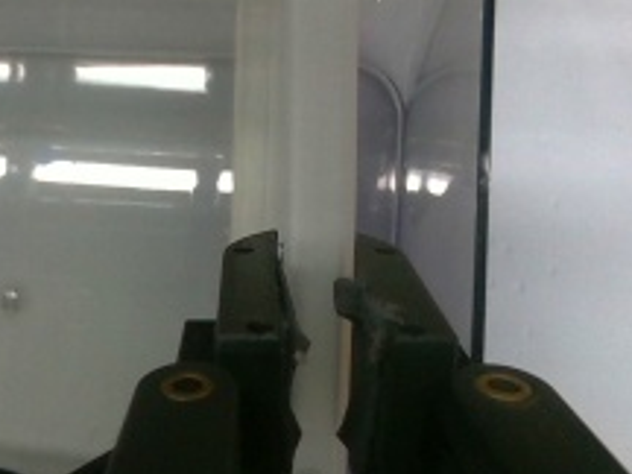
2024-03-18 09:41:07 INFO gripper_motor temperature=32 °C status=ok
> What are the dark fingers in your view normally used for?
They are normally used for gripping and holding objects.
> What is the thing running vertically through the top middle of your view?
It is a pale, whitish upright strip that looks like the edge of a door or panel.
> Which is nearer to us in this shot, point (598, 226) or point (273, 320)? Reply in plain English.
That's point (273, 320).
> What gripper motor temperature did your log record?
The log recorded a gripper motor temperature of 32 °C.
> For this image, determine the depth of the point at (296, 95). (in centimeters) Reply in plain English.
It's roughly 9.0 centimetres from the lens.
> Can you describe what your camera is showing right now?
Two dark gripper fingers rise from the bottom of the view on either side of a pale, upright strip. Around it are smooth grey and white surfaces, with bright reflections of lights on the left and a thin dark vertical edge on the right.
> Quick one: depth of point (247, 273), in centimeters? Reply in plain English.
About 9.6 centimetres from the camera.
